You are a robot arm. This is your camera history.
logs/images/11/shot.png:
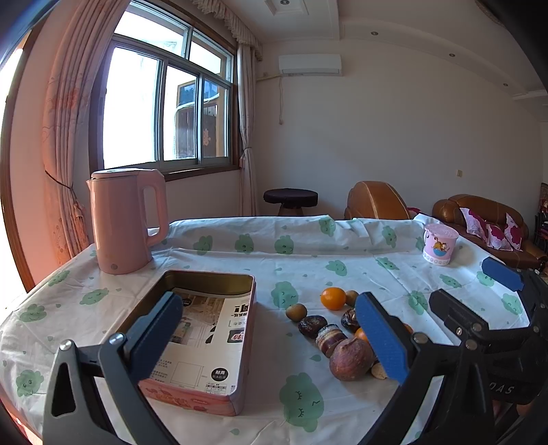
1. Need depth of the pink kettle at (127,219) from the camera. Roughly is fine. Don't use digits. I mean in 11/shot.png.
thirty-six centimetres
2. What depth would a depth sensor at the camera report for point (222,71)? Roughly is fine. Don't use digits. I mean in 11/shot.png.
one hundred ninety-four centimetres
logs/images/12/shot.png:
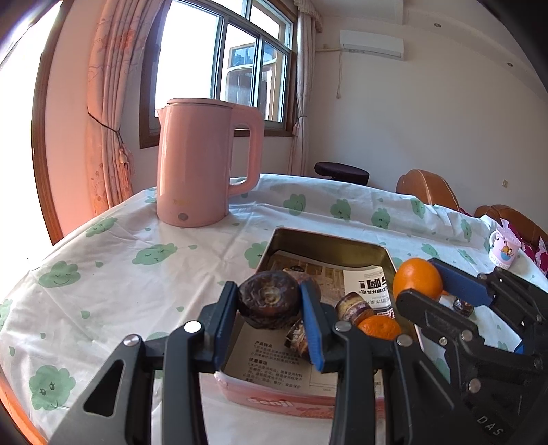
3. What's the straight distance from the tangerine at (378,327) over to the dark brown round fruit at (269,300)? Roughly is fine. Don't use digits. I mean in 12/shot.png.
eleven centimetres
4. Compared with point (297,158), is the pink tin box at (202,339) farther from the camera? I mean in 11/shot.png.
no
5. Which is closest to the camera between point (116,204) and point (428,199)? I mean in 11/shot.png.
point (116,204)
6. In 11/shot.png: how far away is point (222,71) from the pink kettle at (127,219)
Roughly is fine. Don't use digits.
two hundred fifty-two centimetres
